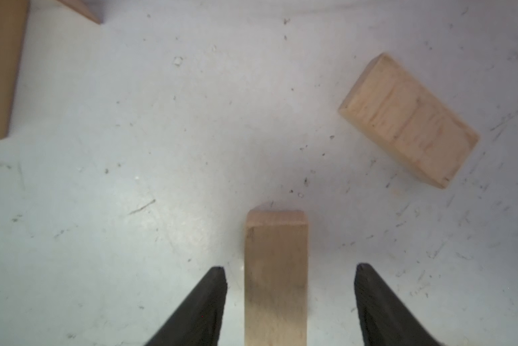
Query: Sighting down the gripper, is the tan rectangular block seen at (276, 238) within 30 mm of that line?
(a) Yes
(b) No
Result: a
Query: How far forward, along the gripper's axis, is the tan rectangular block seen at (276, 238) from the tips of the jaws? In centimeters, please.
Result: 0.8 cm.
